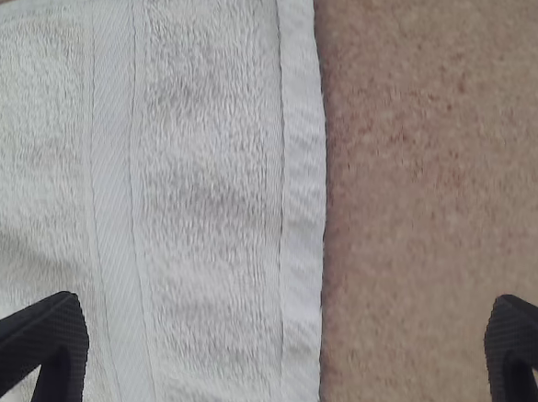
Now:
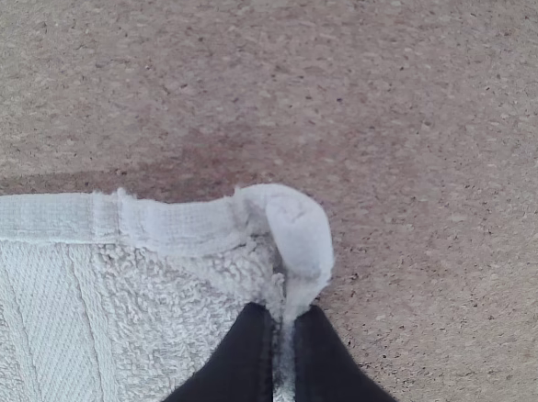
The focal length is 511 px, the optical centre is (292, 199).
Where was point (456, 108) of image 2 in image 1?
out of view
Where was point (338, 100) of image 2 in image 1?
out of view
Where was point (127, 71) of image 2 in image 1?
out of view
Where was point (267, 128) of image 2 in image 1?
out of view
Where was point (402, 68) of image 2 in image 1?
out of view
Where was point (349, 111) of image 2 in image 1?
out of view
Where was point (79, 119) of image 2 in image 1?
out of view
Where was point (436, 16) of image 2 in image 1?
out of view
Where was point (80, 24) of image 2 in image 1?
out of view
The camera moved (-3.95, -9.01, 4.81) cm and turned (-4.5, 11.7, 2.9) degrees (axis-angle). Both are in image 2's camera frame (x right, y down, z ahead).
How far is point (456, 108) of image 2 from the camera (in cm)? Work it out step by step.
Same point in image 1: out of view, so can't triangulate
Depth ≈ 9.8 cm
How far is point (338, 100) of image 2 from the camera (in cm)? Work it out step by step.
Same point in image 1: out of view, so can't triangulate
Depth ≈ 9.6 cm
